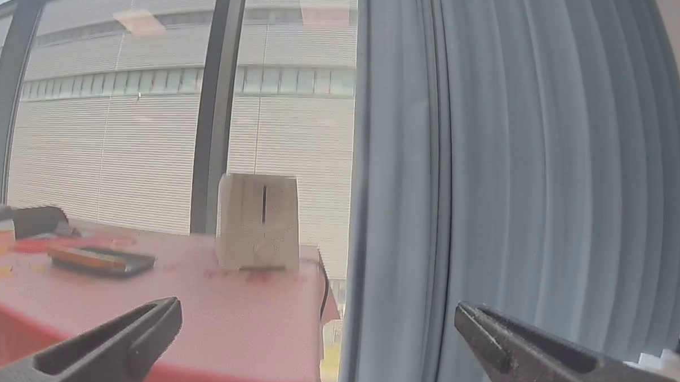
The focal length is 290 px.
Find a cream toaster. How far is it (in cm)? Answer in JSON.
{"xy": [257, 222], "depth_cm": 46.8}
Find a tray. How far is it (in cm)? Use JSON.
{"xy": [135, 264], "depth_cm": 37.8}
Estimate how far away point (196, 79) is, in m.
1.193
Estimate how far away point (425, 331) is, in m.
0.803
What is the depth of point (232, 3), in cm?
114.7
